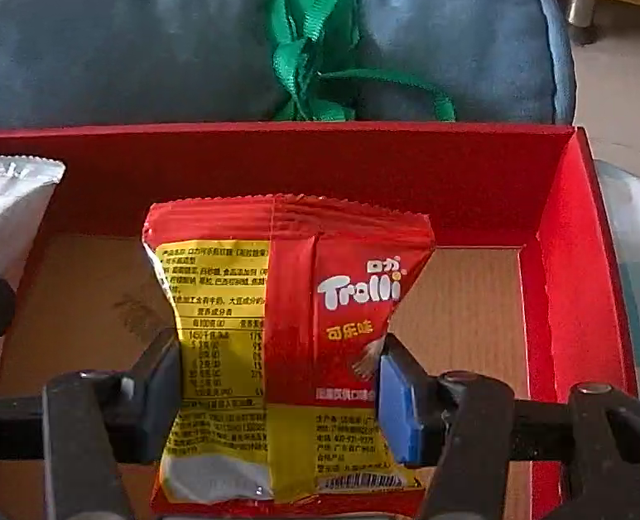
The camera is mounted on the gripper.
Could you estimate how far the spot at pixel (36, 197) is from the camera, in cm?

17.3 cm

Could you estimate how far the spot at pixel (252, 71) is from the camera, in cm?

30.6 cm

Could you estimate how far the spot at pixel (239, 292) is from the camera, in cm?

13.7 cm

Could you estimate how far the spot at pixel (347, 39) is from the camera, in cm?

30.9 cm

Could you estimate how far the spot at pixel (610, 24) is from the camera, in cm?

83.2 cm

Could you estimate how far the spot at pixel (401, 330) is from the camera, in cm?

27.0 cm

